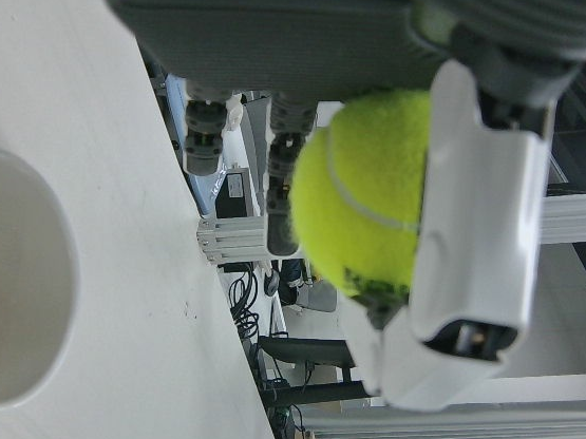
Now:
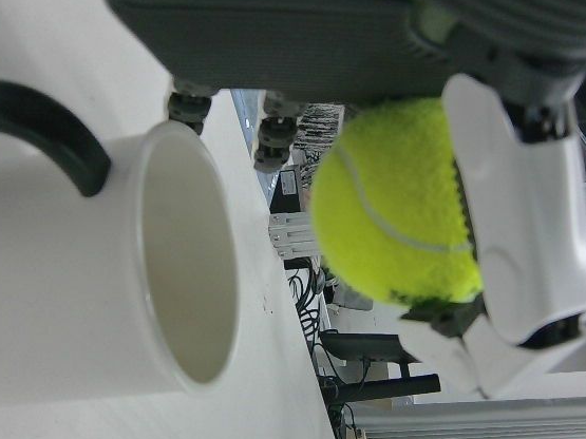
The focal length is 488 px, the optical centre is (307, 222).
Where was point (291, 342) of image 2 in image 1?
[222, 347]
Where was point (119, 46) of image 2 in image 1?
[5, 54]
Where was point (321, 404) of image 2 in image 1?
[259, 408]
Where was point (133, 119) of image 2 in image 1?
[18, 127]
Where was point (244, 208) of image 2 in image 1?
[166, 213]
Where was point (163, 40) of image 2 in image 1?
on the gripper
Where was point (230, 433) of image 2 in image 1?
out of view
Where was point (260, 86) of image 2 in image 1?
on the gripper
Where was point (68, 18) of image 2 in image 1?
out of view
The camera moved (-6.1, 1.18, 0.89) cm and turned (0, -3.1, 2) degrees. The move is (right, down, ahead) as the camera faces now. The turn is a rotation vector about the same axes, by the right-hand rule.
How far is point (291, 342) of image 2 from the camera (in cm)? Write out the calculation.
In image 1: (222, 347)
Lens distortion: small
Corrected for the turn = (222, 347) rotated by (0, 3.1, -2) degrees = (253, 348)
Shift in x = 253 - 291 = -38 px
Pixels from centre = 253 - 307 = -54 px
Depth = (focal length × move right - pixels from centre × move ahead) / shift = (488 × (-6.1) - (-54) × 0.89) / (-38) = (-2976.8 - (-48.06)) / (-38) = -2928.74 / (-38) = 77.1 cm
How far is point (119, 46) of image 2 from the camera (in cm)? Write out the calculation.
In image 1: (5, 54)
Lens distortion: small
Corrected for the turn = (5, 54) rotated by (0, 3.1, -2) degrees = (35, 69)
Shift in x = 35 - 119 = -84 px
Pixels from centre = 35 - 307 = -272 px
Depth = (focal length × move right - pixels from centre × move ahead) / shift = (488 × (-6.1) - (-272) × 0.89) / (-84) = (-2976.8 - (-242.08)) / (-84) = -2734.72 / (-84) = 32.6 cm
